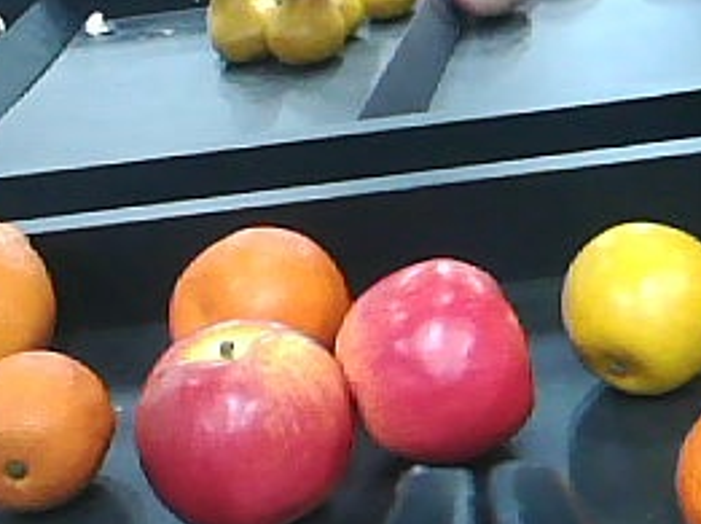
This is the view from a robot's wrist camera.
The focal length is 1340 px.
How wide is the dark red apple at pixel [431, 345], so I know how far to open the claw?
Maybe 8.1 cm.
Looking at this photo, what's the depth of the dark red apple at pixel [431, 345]?
It's about 58.7 cm away.
